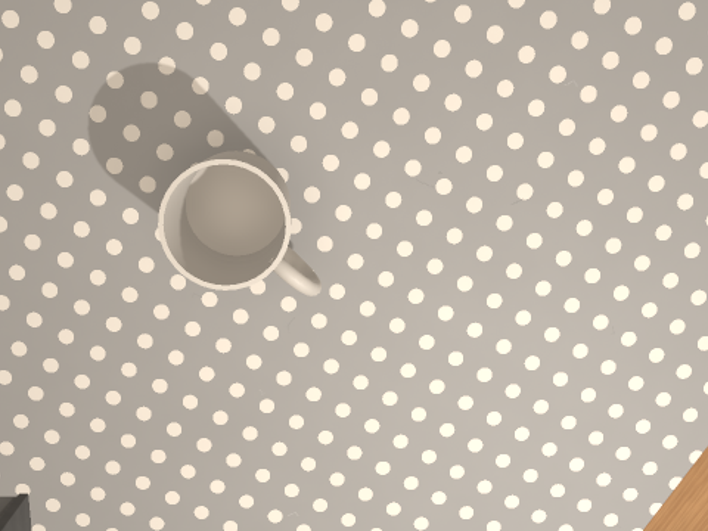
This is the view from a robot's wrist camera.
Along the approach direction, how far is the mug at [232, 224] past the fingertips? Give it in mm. 377 millimetres
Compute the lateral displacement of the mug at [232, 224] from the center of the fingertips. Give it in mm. 62 millimetres to the left
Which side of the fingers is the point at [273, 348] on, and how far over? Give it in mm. 34 millimetres to the left
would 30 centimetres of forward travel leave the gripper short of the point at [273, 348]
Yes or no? yes
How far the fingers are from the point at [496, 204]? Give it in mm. 405 millimetres
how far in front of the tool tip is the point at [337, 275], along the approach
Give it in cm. 38.3 centimetres
